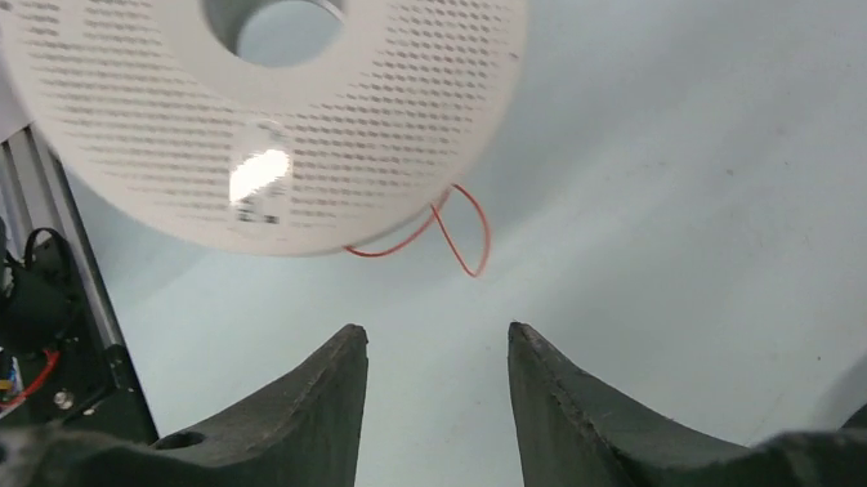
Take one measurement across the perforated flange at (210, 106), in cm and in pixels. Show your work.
True size ≈ 17.5 cm
Edges: (26, 106), (506, 106)
Apparent size = 506 - 26 = 480 px
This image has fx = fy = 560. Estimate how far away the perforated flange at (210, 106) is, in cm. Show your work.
Depth = focal length × true size / apparent size = 560 × 17.5 / 480 = 20.4 cm
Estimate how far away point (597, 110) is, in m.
0.46
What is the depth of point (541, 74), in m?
0.49
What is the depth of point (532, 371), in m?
0.11
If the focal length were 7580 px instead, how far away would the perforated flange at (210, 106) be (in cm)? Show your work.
Depth = focal length × true size / apparent size = 7580 × 17.5 / 480 = 276.4 cm
